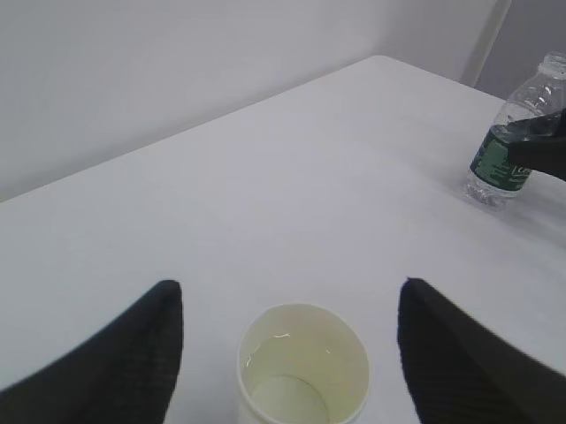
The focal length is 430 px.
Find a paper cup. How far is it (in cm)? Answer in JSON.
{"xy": [303, 367], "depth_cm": 28.3}
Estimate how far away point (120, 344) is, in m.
0.084
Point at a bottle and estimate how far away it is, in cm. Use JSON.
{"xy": [531, 115], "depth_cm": 46.5}
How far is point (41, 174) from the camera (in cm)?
44.5
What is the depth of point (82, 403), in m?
0.065
